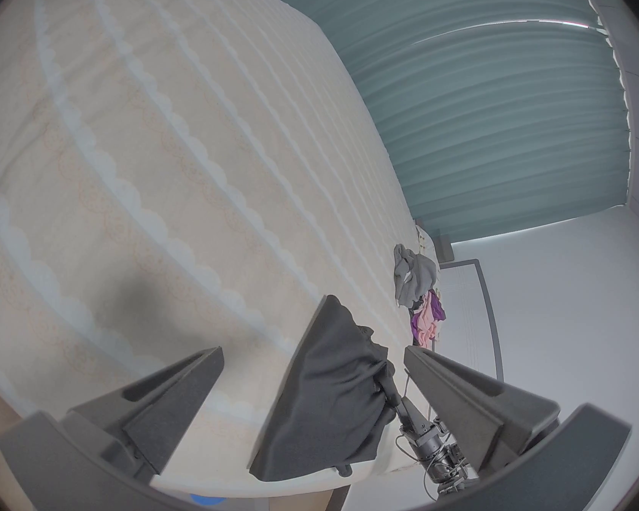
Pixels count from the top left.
distance the point at (360, 171) to the point at (305, 341) (cm) ... 45.9
the point at (358, 232) camera depth (cm) ... 40.8
estimated depth of the point at (452, 124) (cm) ... 108.7
camera depth of the point at (334, 399) (cm) ... 21.2
how much farther the point at (360, 171) is than the point at (207, 271) (cm) ... 36.9
farther of the point at (434, 297) and the point at (305, 341) ... point at (434, 297)
3D distance between the point at (358, 232) and the point at (452, 124) (cm) ... 141.4
the point at (434, 297) → the point at (334, 399) length (cm) ... 70.0
